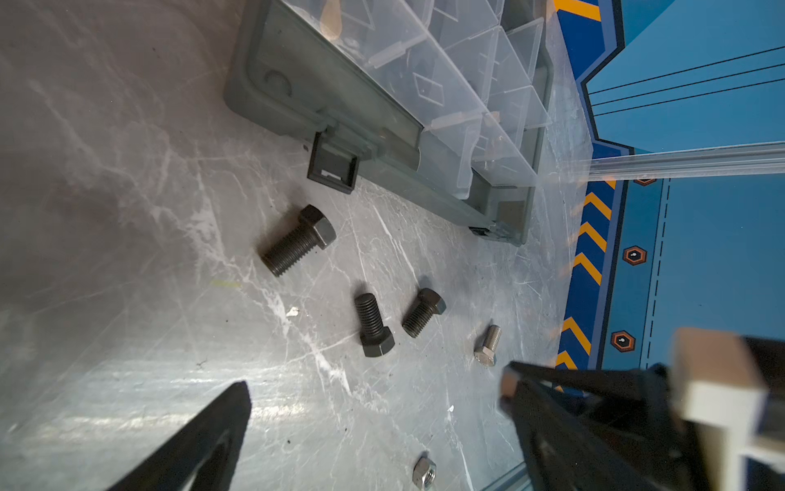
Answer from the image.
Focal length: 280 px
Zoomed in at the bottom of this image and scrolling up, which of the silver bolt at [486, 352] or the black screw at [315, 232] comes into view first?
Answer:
the silver bolt
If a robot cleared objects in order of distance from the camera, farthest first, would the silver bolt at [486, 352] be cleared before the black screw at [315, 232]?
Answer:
yes
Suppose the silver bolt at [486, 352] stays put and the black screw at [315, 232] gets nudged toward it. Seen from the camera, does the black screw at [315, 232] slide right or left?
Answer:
right
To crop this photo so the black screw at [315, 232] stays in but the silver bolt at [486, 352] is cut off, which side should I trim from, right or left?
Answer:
right
